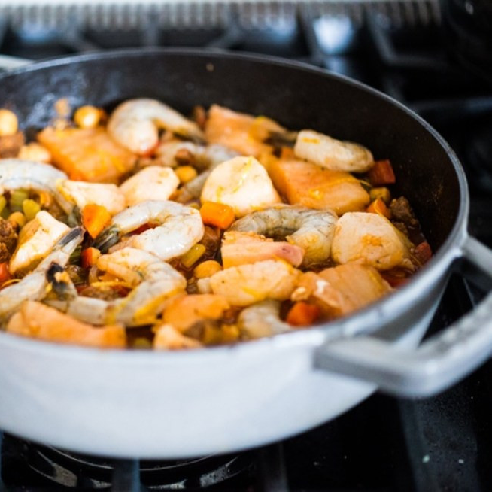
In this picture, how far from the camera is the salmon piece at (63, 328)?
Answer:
Roughly 44.6 cm.
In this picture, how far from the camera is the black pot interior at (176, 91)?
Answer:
Roughly 63.6 cm.
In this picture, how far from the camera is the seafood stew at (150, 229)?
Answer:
Roughly 52.3 cm.
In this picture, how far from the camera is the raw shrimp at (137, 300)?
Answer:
Roughly 46.0 cm.
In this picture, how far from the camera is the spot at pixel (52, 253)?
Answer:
Roughly 51.5 cm.
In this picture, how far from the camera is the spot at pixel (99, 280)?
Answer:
Roughly 50.5 cm.
